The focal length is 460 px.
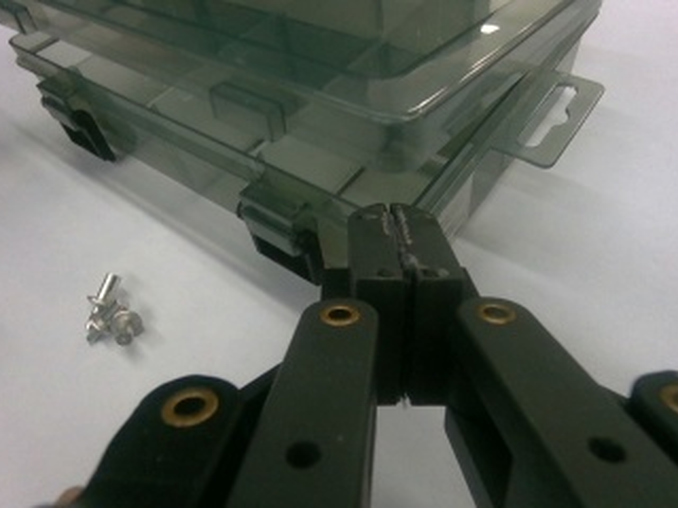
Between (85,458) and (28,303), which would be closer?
(85,458)

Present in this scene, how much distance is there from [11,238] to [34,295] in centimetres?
3.6

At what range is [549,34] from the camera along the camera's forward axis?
136mm

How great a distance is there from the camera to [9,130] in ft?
0.751

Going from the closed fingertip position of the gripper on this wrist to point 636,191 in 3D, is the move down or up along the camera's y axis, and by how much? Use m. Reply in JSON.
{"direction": "up", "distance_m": 0.028}

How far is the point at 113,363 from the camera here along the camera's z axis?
5.55 inches

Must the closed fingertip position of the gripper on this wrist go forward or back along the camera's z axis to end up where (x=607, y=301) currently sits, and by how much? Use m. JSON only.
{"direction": "forward", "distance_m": 0.018}

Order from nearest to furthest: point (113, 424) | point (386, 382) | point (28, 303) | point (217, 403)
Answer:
point (217, 403)
point (386, 382)
point (113, 424)
point (28, 303)

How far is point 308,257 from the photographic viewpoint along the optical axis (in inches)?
5.05

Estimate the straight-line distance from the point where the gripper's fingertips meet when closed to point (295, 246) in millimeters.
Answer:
30

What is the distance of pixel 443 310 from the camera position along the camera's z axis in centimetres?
8.0

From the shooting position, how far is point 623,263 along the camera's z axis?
13.7 centimetres

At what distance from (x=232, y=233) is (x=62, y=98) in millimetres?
84

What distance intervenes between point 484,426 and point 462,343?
0.55 inches

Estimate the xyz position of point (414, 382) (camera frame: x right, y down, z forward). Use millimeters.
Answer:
(14, 24, 84)

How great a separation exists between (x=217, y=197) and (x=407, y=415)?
0.332 feet

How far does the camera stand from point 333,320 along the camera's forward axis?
73mm

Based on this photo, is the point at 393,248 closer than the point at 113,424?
Yes

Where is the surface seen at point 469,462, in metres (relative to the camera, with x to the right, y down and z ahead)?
(0.021, 0.034, 0.074)

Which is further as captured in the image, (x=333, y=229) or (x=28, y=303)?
(x=28, y=303)

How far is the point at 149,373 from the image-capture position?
0.137m

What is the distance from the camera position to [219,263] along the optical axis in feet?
0.519

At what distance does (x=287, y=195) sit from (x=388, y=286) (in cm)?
5.6

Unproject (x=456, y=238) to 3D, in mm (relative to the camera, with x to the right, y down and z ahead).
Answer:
(39, -5, 152)

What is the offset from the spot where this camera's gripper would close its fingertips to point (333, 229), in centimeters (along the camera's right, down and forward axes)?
(-1.4, -1.3, 1.0)

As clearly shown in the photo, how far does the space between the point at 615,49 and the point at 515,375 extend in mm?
207

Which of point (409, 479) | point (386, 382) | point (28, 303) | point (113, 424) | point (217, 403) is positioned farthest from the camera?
point (28, 303)
